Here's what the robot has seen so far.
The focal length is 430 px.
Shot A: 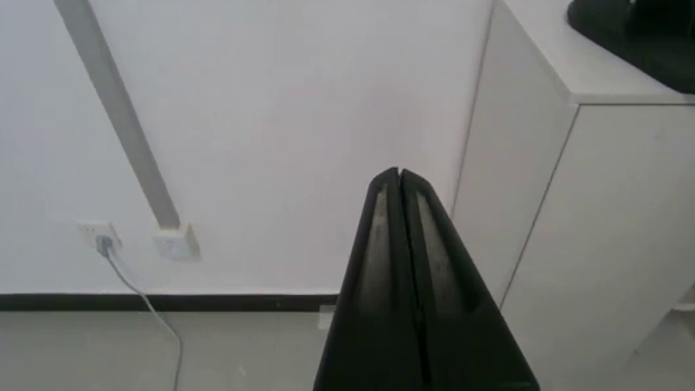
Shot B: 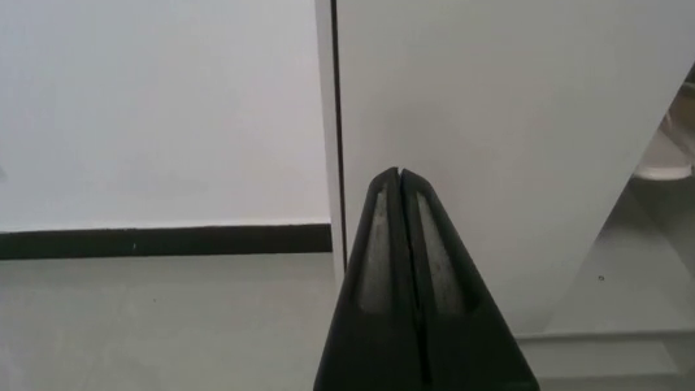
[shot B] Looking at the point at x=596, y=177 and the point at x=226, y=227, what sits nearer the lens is the point at x=596, y=177.
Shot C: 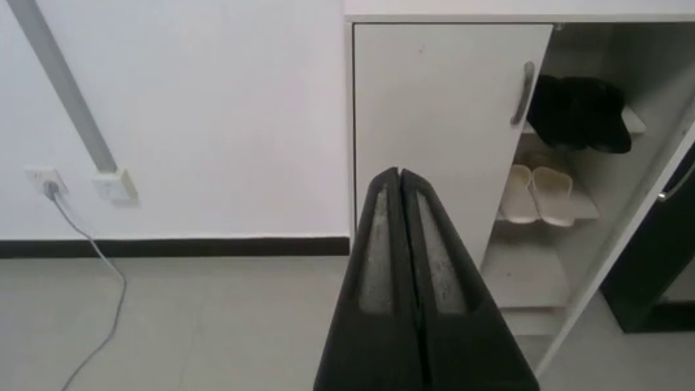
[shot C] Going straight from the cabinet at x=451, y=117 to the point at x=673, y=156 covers 13.1 inches.
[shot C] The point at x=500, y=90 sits 20.2 inches from the camera.
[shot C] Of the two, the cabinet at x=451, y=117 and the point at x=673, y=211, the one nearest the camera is the cabinet at x=451, y=117.
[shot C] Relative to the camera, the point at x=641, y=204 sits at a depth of 25.3 inches.
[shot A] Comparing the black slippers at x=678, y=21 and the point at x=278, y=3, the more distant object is the point at x=278, y=3.
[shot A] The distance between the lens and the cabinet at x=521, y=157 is 17.0 inches.
